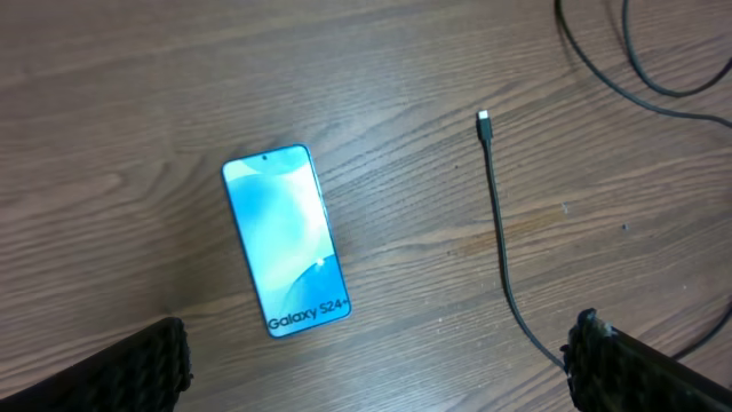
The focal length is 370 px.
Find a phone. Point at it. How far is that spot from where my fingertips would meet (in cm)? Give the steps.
Where the fingertips would meet: pixel (363, 338), depth ≈ 9.5 cm
Phone: pixel (270, 179), depth ≈ 31.5 cm
Ahead = object depth - fingertip depth = 31.5 - 9.5 = 22.0 cm
Right of the fingertips ≈ -8.1 cm
Down from the fingertips ≈ -5.7 cm
Distance = sqrt(ahead^2 + right^2 + down^2) = sqrt(22.0^2 + (-8.1)^2 + (-5.7)^2) = 24.1 cm
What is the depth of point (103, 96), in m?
0.299
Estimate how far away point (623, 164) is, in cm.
39.2
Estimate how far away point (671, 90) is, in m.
0.402
